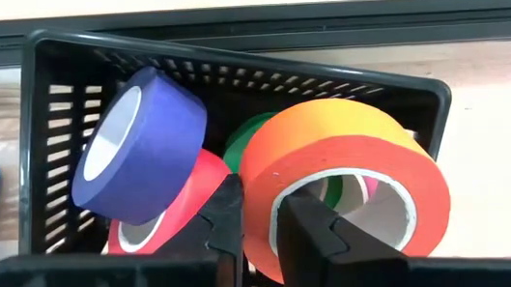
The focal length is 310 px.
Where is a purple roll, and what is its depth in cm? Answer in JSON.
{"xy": [144, 145], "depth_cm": 10.6}
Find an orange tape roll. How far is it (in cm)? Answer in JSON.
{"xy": [331, 137], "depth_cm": 8.2}
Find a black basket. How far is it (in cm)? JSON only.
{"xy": [77, 64], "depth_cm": 13.3}
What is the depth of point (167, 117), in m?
0.111
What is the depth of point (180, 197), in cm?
11.3
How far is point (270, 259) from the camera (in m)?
0.099
